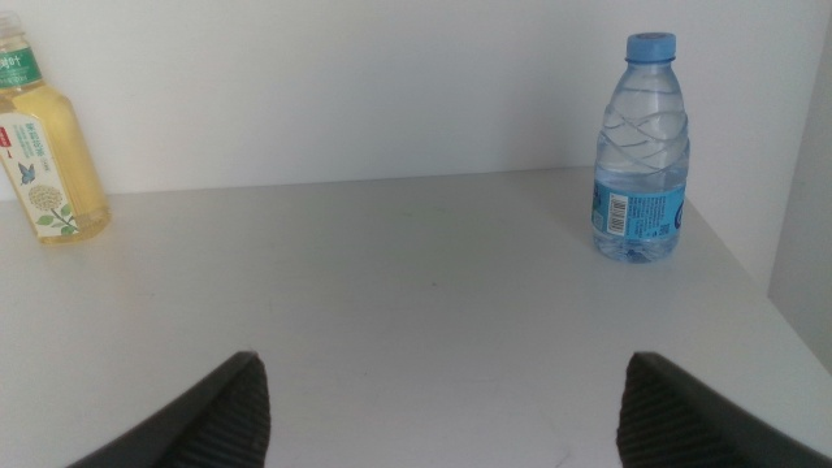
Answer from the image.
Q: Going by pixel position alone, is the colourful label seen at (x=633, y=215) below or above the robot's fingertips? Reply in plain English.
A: The colourful label seen at (x=633, y=215) appears above the robot's fingertips in the frame.
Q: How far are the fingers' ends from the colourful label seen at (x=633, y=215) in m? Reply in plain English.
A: Measured at the fingertips, my distance to the colourful label seen at (x=633, y=215) is 0.342 meters.
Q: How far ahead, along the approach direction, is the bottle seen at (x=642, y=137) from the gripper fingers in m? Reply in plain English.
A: The axial distance from the jaws to the bottle seen at (x=642, y=137) is 0.304 meters.
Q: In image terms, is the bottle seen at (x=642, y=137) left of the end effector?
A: No
